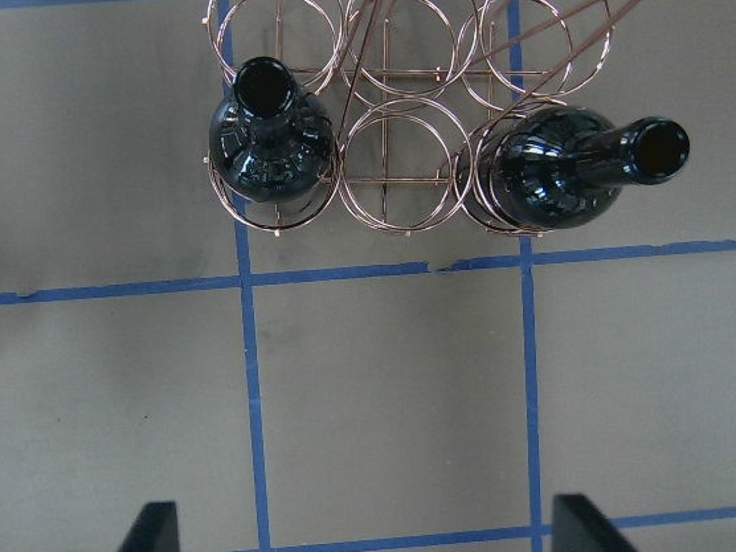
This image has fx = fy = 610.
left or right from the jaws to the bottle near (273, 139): left
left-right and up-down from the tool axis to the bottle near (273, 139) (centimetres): 3.3 left, 11.7 up
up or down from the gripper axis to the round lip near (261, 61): up
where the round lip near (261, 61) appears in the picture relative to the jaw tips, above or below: above
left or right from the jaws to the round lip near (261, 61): left
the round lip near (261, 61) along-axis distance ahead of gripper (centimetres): 10.6
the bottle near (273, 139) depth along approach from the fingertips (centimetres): 15.1
